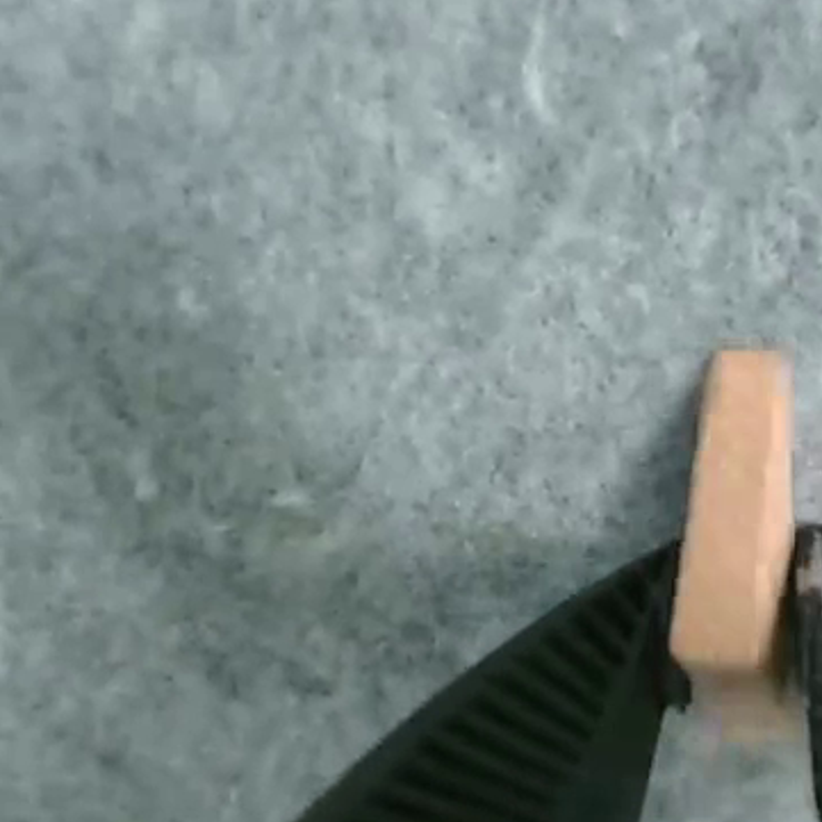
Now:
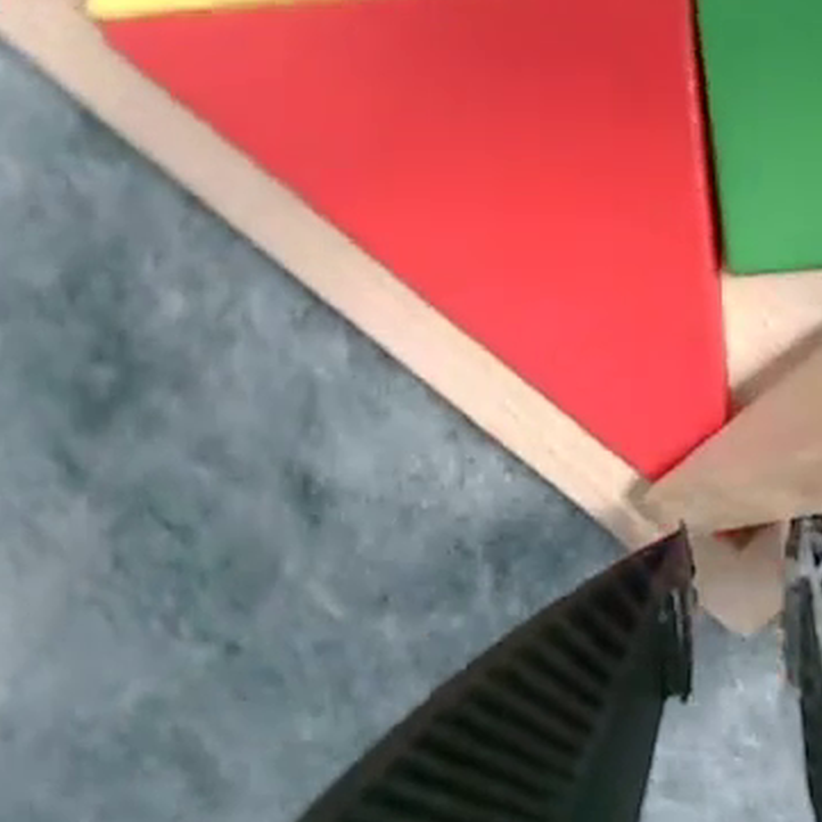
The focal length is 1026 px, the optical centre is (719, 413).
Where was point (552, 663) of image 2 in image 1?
on the gripper
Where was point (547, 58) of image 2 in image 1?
out of view
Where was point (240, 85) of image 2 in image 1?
out of view
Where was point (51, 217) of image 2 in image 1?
out of view
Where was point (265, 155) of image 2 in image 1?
out of view
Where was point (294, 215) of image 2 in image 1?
out of view
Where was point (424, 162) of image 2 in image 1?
out of view
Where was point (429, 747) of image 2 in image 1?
on the gripper
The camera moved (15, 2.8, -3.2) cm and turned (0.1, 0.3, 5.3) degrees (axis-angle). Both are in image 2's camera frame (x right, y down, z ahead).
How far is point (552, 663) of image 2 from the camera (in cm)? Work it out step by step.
In image 1: it moves with the camera, so can't triangulate
Estimated depth: about 10.4 cm
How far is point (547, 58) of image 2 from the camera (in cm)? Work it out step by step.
In image 1: out of view, so can't triangulate
Estimated depth: about 11.7 cm
